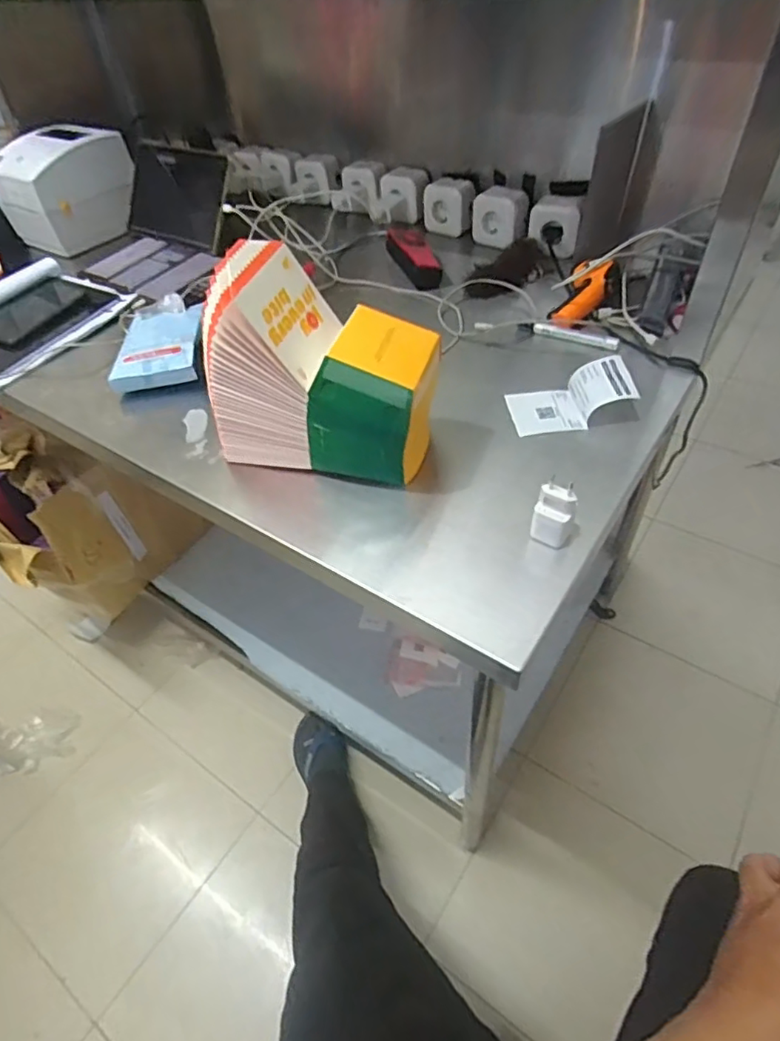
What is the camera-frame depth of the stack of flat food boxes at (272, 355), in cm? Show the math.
Opposite edges: (279, 241), (253, 465)
True size across the line of sight ≈ 23.6 cm
Apparent size = sqrt((279 - 253)^2 + (465 - 241)^2) = 226 px
Focal length ≈ 580 px
Distance from the camera = focal length * true size / apparent size = 580 * 23.6 / 226 = 60.6 cm
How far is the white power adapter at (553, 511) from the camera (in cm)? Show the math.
Opposite edges: (561, 486), (547, 547)
True size across the line of sight ≈ 5.9 cm
Apparent size = sqrt((561 - 547)^2 + (547 - 486)^2) = 63 px
Distance from the camera = focal length * true size / apparent size = 580 * 5.9 / 63 = 54.3 cm
